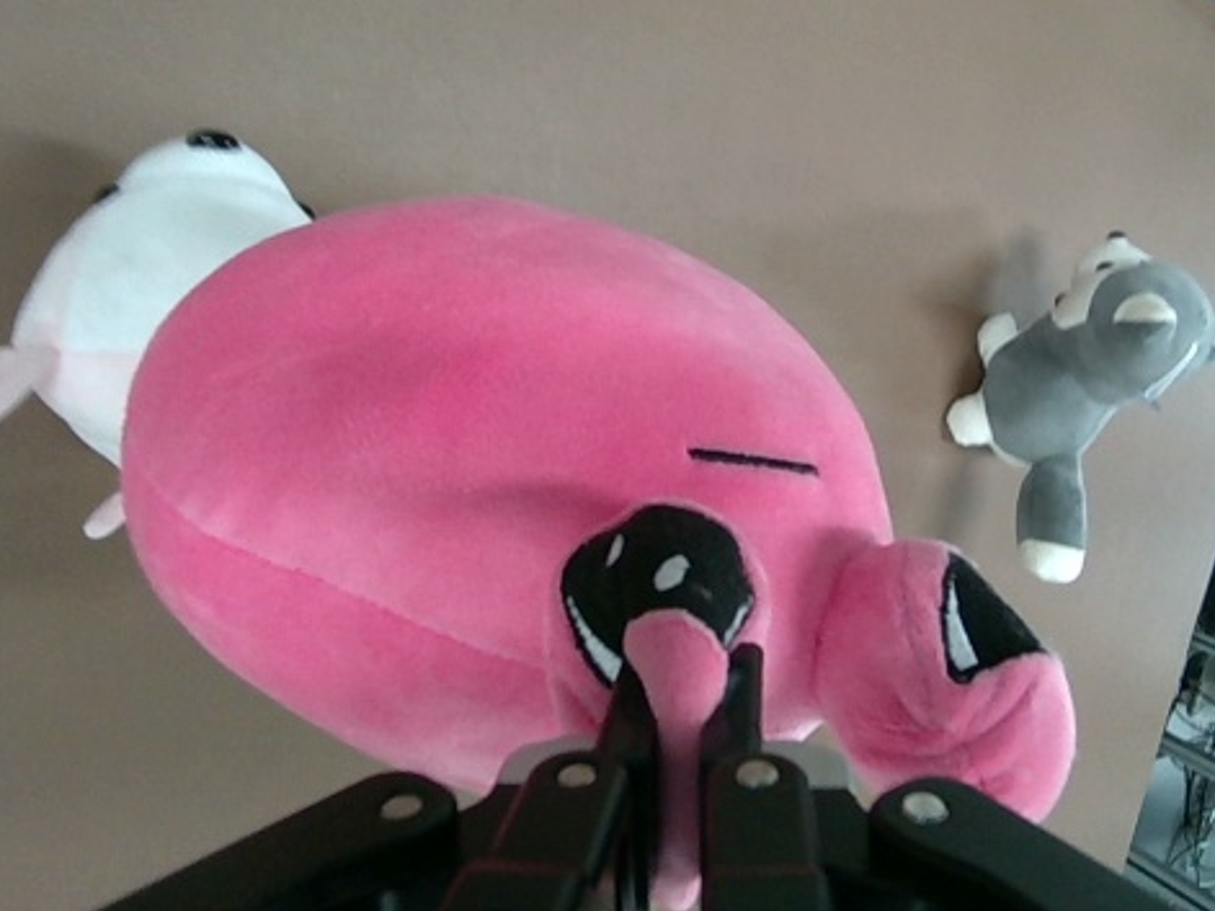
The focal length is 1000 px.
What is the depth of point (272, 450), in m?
0.169
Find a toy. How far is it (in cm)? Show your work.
Position in the image: (496, 455)
Edge pixels: (168, 318), (1065, 780)
Span in pixels = sqrt((1065 - 168)^2 + (780 - 318)^2) = 1009 px
Actual span ≈ 18.1 cm
Distance = focal length * actual span / span in pixels = 1000 * 18.1 / 1009 = 17.9 cm
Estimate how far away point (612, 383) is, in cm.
18.1
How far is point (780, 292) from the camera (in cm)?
67.5
